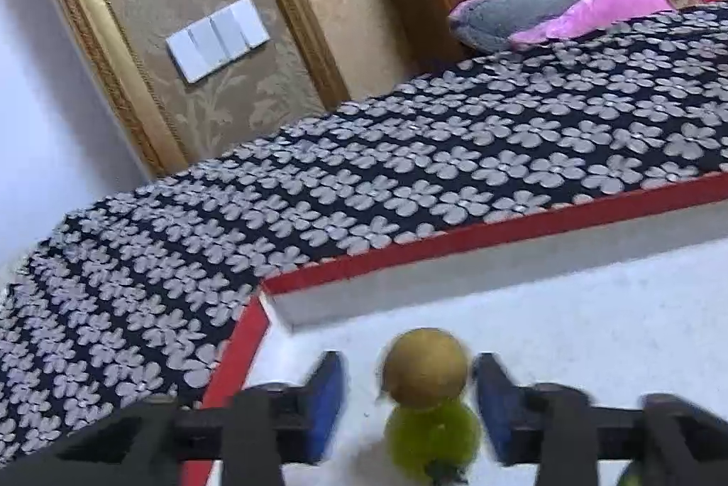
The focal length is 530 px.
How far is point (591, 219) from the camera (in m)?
0.223
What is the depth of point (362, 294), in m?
0.253
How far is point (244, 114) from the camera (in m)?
0.897
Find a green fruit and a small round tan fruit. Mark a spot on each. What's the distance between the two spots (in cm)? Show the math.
Green fruit: at (432, 447), depth ~ 16.8 cm
Small round tan fruit: at (424, 364), depth ~ 14.4 cm
Offset in the image plane ~ 3.6 cm
Depth offset = 16.8 - 14.4 = 2.4 cm
Distance = sqrt(offset in the image plane**2 + depth offset**2) = sqrt(3.6**2 + 2.4**2) = 4.3 cm
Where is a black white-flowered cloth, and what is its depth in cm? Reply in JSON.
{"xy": [125, 306], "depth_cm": 37.7}
